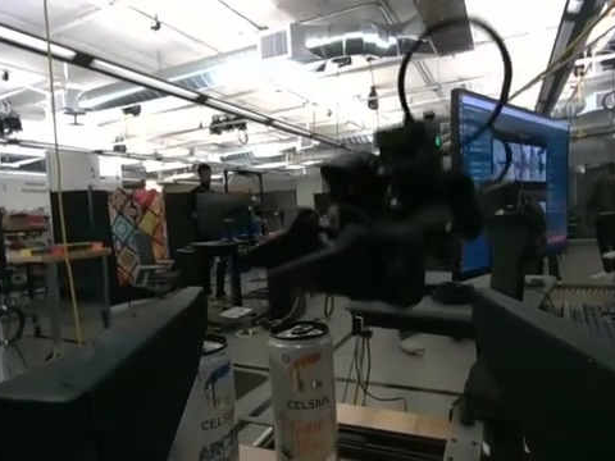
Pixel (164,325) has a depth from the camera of 3 inches.
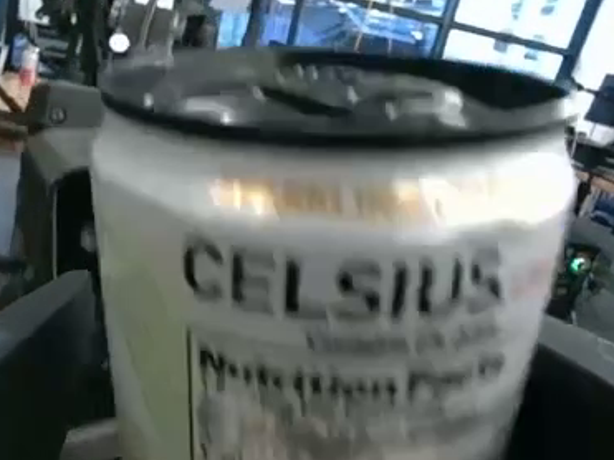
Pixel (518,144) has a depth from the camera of 2 inches.
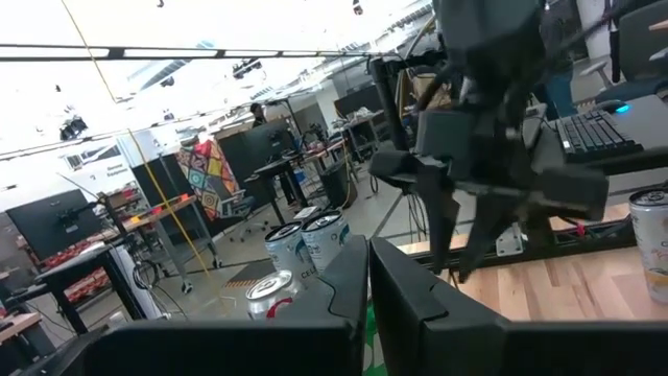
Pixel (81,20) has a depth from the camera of 119 inches.
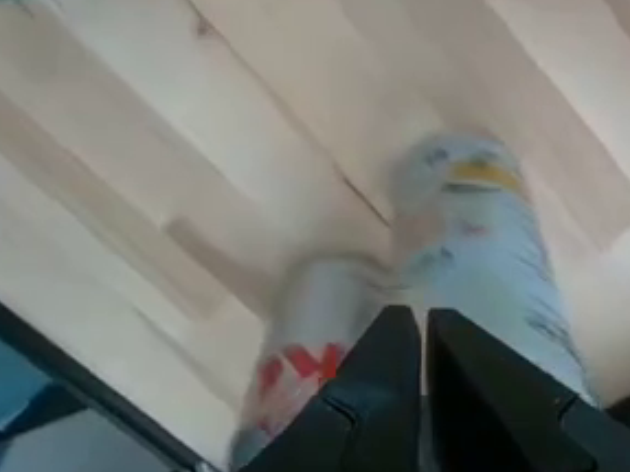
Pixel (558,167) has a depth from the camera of 12 inches.
